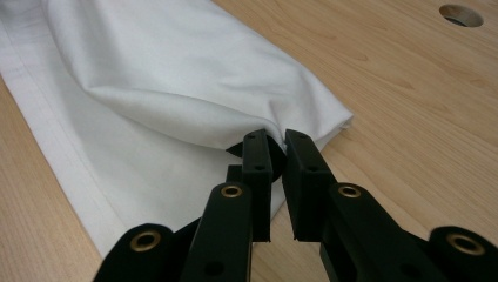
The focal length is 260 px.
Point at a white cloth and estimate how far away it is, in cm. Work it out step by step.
Position in the image: (146, 80)
Edge pixels: (39, 143), (244, 26)
Apparent span = sqrt((244 - 39)**2 + (143 - 26)**2) = 236 px
True span ~ 17.7 cm
Distance from the camera = focal length * true span / apparent span = 260 * 17.7 / 236 = 19.5 cm
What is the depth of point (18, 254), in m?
0.14
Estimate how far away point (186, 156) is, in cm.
18.1
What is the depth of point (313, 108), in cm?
16.8
